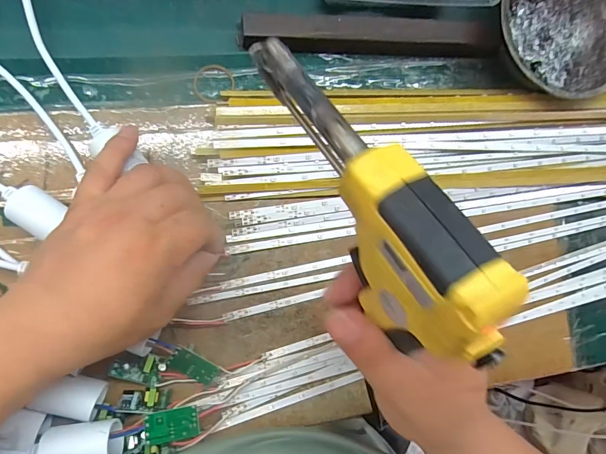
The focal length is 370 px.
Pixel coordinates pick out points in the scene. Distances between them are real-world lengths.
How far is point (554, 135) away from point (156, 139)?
343mm

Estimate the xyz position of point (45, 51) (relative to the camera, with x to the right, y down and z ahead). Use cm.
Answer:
(-17.8, -12.1, 25.1)

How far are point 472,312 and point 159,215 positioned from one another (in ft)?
0.538

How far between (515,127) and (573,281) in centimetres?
14.7

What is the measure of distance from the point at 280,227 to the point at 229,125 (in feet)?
0.282

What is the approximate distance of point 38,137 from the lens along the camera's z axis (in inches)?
10.04

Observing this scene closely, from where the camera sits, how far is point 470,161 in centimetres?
33.7

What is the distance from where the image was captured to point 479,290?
0.133 metres

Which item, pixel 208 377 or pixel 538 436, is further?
pixel 538 436

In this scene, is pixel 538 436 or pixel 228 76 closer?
pixel 228 76

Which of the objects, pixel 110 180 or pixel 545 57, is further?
pixel 545 57

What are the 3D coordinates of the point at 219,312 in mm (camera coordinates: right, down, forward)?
(-64, 65, 274)

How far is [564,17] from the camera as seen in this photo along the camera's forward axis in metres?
0.378

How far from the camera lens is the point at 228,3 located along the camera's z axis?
1.000 ft

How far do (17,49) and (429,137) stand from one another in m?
0.320

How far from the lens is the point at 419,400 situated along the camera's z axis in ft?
0.646

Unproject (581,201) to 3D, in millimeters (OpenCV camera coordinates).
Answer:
(251, -21, 367)

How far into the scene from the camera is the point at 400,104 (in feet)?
1.034

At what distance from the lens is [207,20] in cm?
30.0

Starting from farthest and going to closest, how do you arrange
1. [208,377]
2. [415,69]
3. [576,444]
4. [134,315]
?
[576,444] > [415,69] > [208,377] > [134,315]

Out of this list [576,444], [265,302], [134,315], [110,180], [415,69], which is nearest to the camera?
[134,315]

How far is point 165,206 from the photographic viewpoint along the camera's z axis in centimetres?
21.4

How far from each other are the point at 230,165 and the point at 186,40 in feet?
0.353
